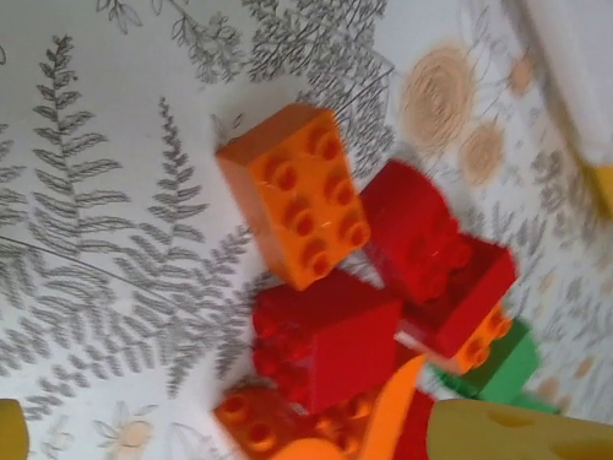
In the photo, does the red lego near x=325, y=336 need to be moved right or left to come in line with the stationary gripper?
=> left
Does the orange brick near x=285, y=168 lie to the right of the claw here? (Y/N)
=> Y.
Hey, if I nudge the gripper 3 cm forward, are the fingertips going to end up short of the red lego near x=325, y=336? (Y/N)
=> Y.
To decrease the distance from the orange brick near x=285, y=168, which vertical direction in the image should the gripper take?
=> up
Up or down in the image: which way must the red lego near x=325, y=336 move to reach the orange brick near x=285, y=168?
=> up
